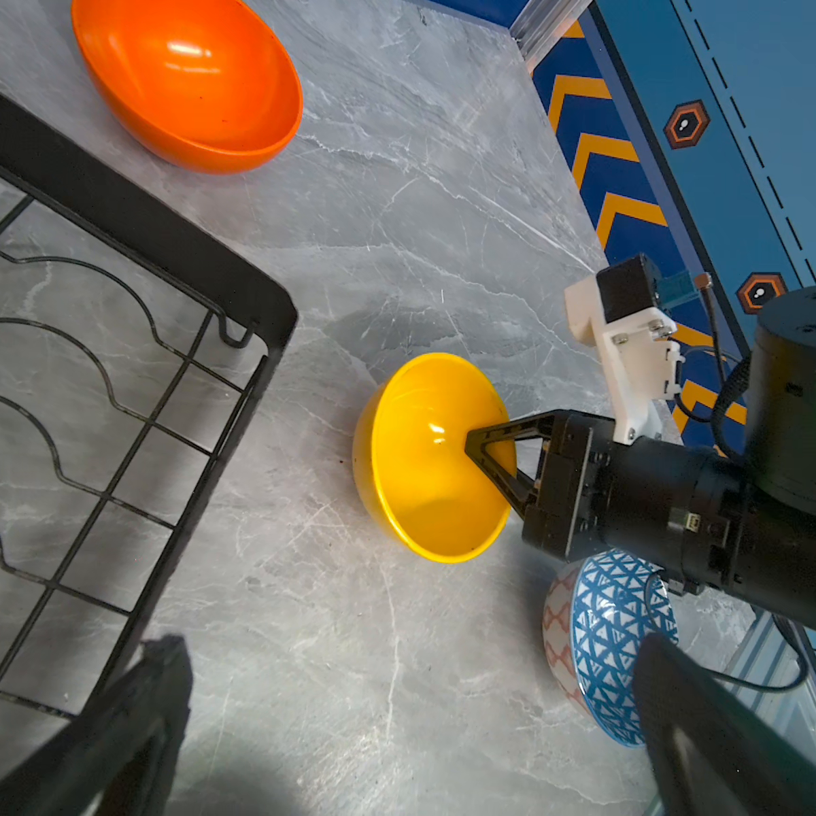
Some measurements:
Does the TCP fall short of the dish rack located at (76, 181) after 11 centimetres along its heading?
Yes.
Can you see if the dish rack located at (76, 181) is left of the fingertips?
Yes.
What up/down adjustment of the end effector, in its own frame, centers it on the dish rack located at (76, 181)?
Up by 7.8 centimetres.
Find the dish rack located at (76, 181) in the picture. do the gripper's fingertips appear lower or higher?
Lower.
